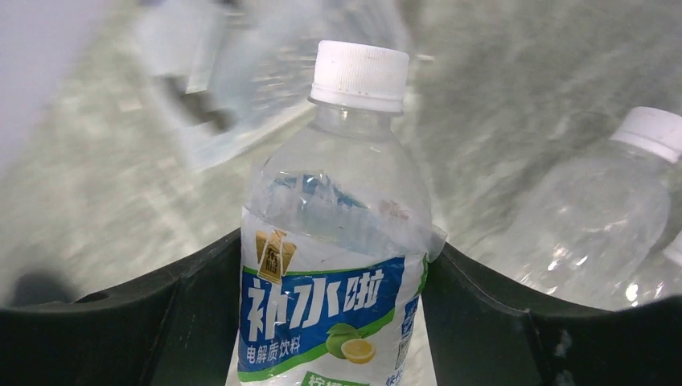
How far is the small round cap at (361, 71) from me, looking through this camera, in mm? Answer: 105 mm
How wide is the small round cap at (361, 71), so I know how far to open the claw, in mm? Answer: 18 mm
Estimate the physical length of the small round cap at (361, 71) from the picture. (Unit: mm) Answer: 29 mm
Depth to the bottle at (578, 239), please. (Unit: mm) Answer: 189 mm
